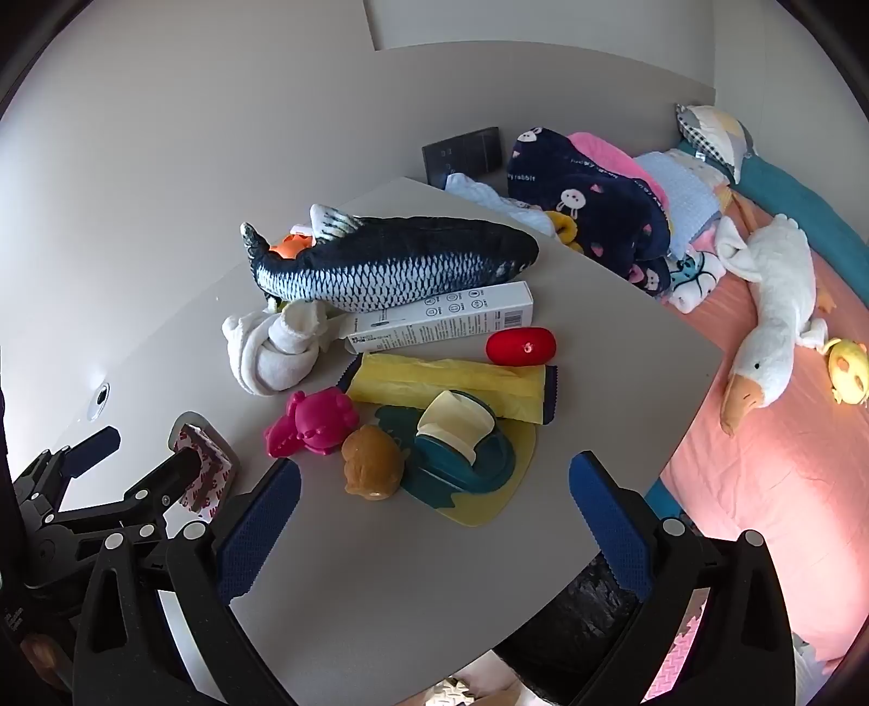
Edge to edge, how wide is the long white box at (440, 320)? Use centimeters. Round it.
3 cm

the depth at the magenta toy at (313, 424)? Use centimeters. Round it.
19 cm

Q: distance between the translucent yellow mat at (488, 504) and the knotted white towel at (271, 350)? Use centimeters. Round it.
18 cm

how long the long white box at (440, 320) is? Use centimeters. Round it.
15 cm

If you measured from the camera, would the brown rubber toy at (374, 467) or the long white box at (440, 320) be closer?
the brown rubber toy

